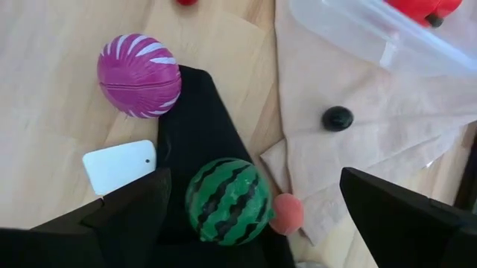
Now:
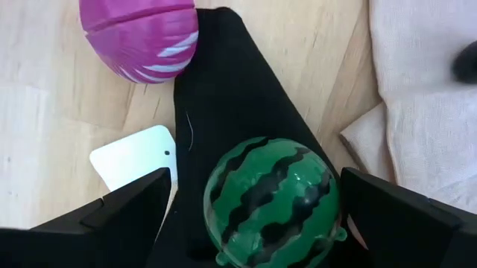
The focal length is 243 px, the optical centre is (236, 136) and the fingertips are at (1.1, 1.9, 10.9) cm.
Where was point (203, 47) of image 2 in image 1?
[183, 97]
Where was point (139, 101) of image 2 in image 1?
[122, 124]
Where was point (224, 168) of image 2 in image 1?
[201, 177]
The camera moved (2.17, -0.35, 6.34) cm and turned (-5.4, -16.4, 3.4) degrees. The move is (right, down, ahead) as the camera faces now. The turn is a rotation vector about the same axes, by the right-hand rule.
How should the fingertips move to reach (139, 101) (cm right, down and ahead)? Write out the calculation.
Same point in image 1: (122, 124)
Lens distortion: small
Corrected for the turn = (122, 124) rotated by (5.4, 16.4, -3.4) degrees = (197, 107)
Parallax in x = 197 - 139 = 58 px
Pixels from centre = 197 - 236 = -39 px
Depth = (focal length * move right - pixels from centre * move ahead) / parallax = (243 * 2.17 - (-39) * 6.34) / 58 = (527.31 - (-247.26)) / 58 = 774.57 / 58 = 13.4 cm
Right of the camera = (x - centre x) * depth / focal length = (139 - 236) * 13.4 / 243 = -5.3 cm
Down from the camera = (y - centre y) * depth / focal length = (101 - 136) * 13.4 / 243 = -1.9 cm
From the fingertips = (right, down, depth) - fingertips = (-5.3, -1.9, 13.4) - (1.1, 1.9, 10.9) = (-6.4, -3.8, 2.5) cm
Would the fingertips close on that exact spot? no
